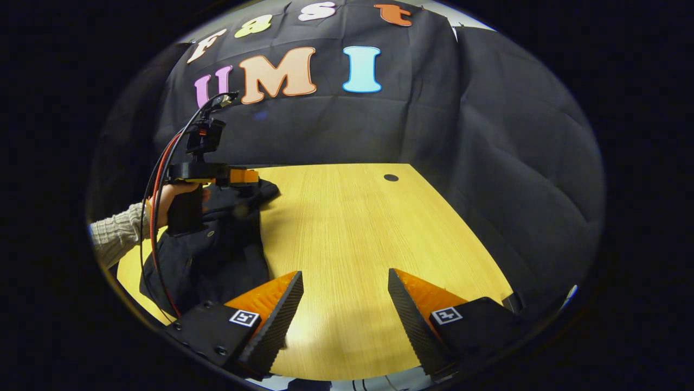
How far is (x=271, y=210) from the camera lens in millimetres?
441

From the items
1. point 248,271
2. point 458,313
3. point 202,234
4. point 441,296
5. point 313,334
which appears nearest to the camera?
point 458,313

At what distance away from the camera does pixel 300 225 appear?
39.9 cm

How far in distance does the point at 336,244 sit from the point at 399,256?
0.128 m

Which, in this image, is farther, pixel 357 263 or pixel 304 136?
pixel 304 136

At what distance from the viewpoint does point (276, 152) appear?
30.09 inches

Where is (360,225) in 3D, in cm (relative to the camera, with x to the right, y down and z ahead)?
(4.0, 3.3, 40.2)

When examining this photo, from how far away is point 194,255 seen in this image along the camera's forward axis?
0.272 metres

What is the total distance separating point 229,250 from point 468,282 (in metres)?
0.489

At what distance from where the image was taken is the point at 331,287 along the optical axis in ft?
0.897

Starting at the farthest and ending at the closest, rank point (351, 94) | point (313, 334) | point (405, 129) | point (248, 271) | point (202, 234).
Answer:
1. point (405, 129)
2. point (351, 94)
3. point (202, 234)
4. point (248, 271)
5. point (313, 334)

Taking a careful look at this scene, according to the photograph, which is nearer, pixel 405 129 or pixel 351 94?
pixel 351 94

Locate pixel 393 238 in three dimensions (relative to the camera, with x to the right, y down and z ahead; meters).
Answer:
(0.109, 0.063, 0.366)

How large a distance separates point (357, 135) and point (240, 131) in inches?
22.15

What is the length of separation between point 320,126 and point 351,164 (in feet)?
0.797

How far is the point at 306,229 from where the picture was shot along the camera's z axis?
0.387 metres

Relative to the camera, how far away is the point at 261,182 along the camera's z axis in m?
0.539

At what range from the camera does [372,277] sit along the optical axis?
0.290 metres

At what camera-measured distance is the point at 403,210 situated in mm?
449

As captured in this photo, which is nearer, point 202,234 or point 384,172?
point 202,234

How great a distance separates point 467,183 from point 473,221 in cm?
20.8

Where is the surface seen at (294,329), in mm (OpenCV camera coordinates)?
(-73, 198, 205)

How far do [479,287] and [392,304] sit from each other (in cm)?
19.1
